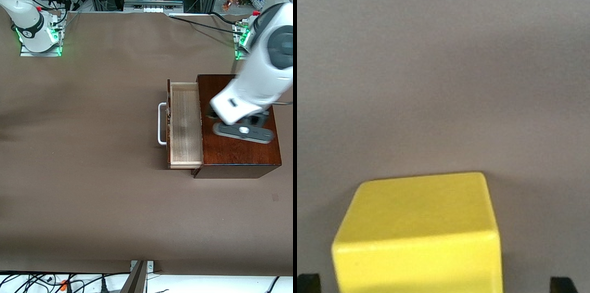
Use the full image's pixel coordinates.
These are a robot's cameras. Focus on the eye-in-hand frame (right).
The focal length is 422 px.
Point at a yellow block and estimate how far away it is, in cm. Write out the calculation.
Pixel: (422, 271)
Endpoints: (338, 282), (502, 265)
Apparent span = √((502 - 338)² + (282 - 265)²) = 165 px
Real span ≈ 5.1 cm
Distance = focal length × real span / apparent span = 422 × 5.1 / 165 = 13.0 cm
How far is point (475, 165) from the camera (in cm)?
16.8
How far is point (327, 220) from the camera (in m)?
0.17
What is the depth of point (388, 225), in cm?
13.5
